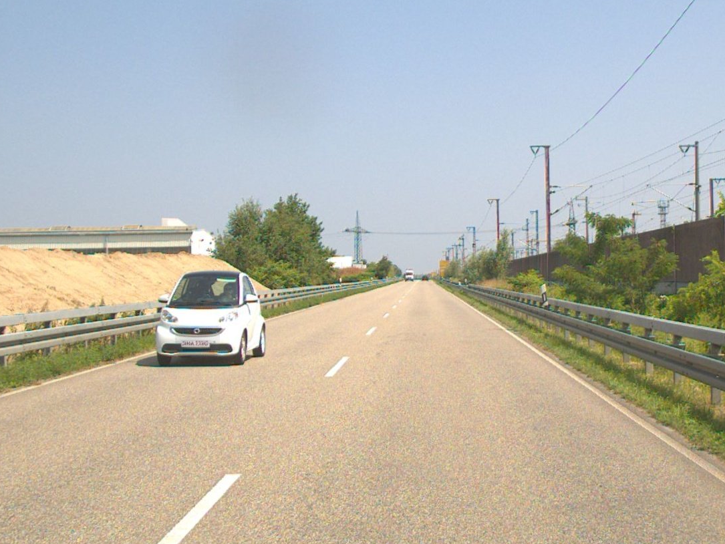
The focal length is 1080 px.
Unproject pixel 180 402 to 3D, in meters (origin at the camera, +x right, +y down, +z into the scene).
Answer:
(-2.17, 1.50, 13.19)

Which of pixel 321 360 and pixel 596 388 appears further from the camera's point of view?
pixel 321 360

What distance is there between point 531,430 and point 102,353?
35.2 ft

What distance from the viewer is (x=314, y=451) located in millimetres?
9413

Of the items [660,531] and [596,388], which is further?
[596,388]

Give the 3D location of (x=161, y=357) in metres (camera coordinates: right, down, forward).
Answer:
(-3.71, 1.52, 20.41)

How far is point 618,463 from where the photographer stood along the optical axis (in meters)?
8.85

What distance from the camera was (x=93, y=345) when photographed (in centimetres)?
1921

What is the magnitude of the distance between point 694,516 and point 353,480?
2542 mm

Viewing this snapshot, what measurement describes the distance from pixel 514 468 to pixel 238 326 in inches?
454

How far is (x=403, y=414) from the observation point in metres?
11.9

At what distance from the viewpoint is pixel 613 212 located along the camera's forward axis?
4166cm

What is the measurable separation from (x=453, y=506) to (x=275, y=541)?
1.46m

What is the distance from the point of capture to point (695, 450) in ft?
31.2

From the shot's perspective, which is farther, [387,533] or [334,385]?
[334,385]

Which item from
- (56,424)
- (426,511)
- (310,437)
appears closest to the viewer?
(426,511)

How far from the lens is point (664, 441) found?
1007cm

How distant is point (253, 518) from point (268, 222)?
230 feet

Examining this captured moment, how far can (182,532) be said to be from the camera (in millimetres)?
6451

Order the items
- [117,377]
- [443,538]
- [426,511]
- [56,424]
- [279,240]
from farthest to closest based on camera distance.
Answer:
1. [279,240]
2. [117,377]
3. [56,424]
4. [426,511]
5. [443,538]

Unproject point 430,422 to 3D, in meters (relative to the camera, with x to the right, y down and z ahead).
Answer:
(0.72, 1.50, 11.27)

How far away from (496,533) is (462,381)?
9094 mm

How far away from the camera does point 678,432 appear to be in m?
10.6
